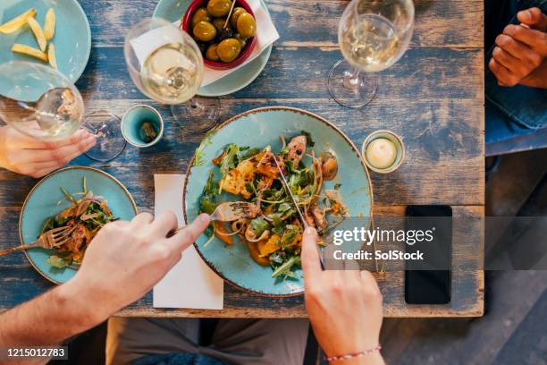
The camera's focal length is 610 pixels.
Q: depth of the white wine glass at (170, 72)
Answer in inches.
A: About 32.6 in.
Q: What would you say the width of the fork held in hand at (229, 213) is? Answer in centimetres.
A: About 2.6 cm.
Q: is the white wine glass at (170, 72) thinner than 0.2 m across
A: Yes.
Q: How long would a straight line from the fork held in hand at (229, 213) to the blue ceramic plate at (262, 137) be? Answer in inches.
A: About 4.7 in.
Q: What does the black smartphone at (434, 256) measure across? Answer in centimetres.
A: About 6.5 cm.
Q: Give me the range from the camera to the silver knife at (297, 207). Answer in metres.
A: About 0.843 m.
